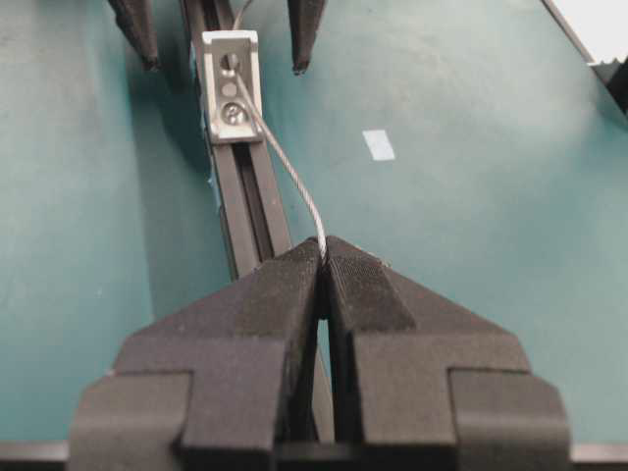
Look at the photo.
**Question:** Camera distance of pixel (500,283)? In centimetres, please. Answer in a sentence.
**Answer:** Seen from the camera, pixel (500,283) lies at a depth of 12.4 cm.

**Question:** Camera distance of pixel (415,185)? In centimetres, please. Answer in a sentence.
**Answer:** Seen from the camera, pixel (415,185) lies at a depth of 27.1 cm.

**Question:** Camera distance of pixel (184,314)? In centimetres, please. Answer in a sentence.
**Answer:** Seen from the camera, pixel (184,314) lies at a depth of 7.6 cm.

